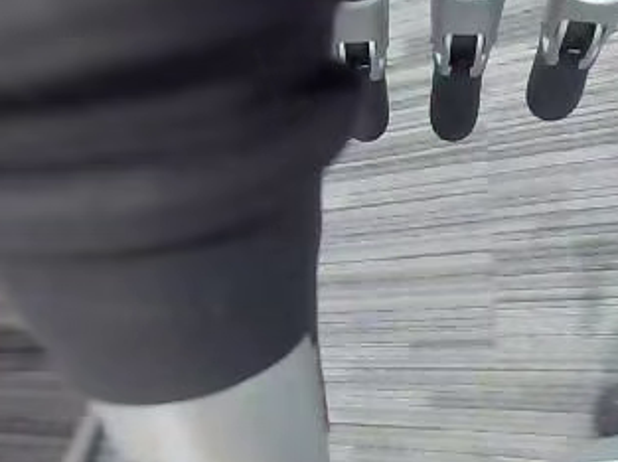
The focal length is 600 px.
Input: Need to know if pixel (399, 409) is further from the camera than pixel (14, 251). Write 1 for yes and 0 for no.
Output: 1
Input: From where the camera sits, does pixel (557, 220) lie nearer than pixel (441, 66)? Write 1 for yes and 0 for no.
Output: 0
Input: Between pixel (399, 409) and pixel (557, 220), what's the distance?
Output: About 25cm
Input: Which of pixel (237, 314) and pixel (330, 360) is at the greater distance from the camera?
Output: Pixel (330, 360)
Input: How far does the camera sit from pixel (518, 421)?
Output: About 54cm
